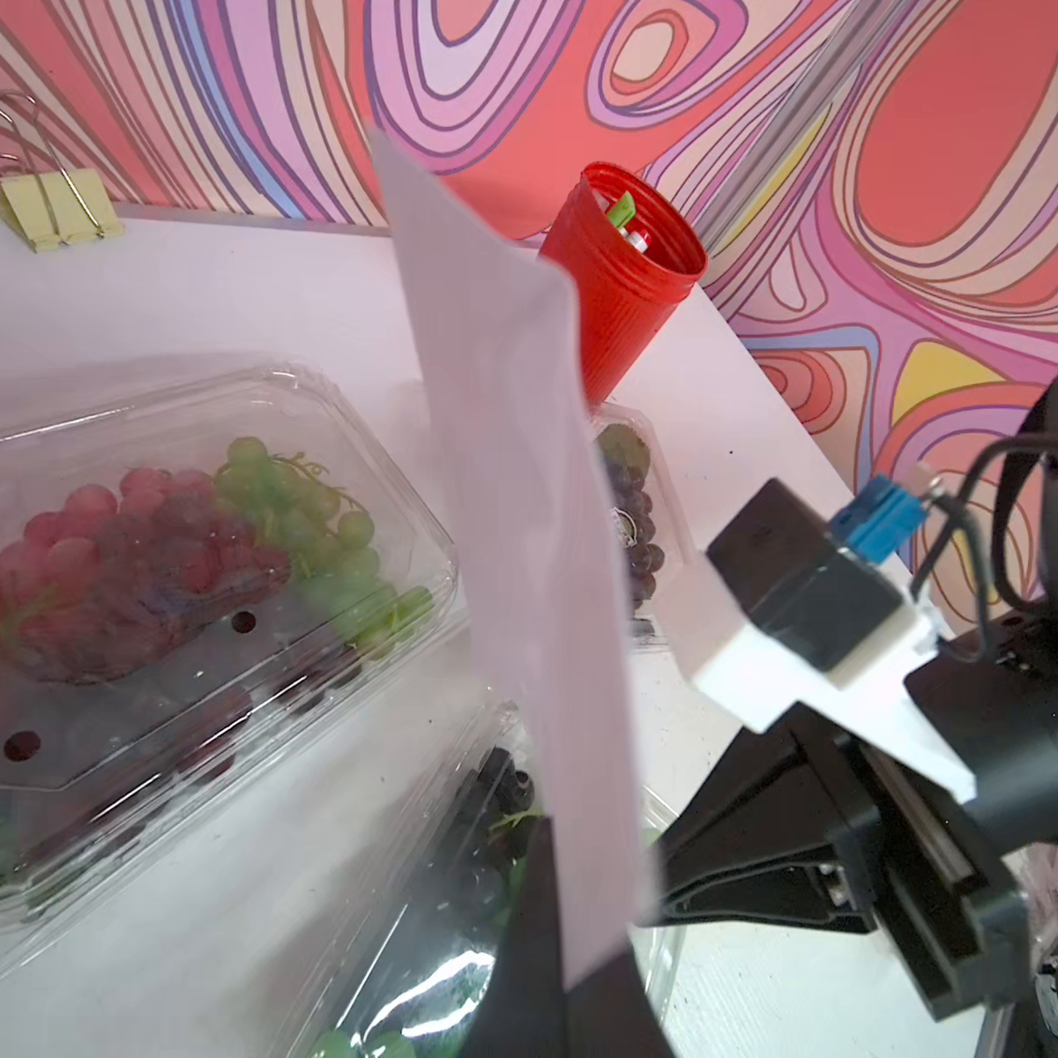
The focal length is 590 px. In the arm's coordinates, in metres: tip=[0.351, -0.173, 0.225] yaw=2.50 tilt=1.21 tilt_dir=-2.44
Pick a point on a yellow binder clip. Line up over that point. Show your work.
Yellow binder clip: pixel (58, 212)
Where the gripper would land: (291, 959)
Gap right in the picture ≈ -0.222 m
Gap up in the picture ≈ 0.324 m
Picture right, in the arm's axes = (cos(yaw), sin(yaw)) = (cos(2.50), sin(2.50)) = (-0.801, 0.598)
Picture up, in the arm's axes = (-sin(yaw), cos(yaw)) = (-0.598, -0.801)
Move = gap right · picture right + gap up · picture up = -0.222 · (-0.801, 0.598) + 0.324 · (-0.598, -0.801) = (-0.016, -0.392) m
Goal = tip + move = (0.351, -0.173) + (-0.016, -0.392) = (0.335, -0.565) m
Length of the move = √((-0.016)² + (-0.392)²) = 0.392 m
Already lined up (within 0.02 m)? 0.392 ≥ 0.02, so no
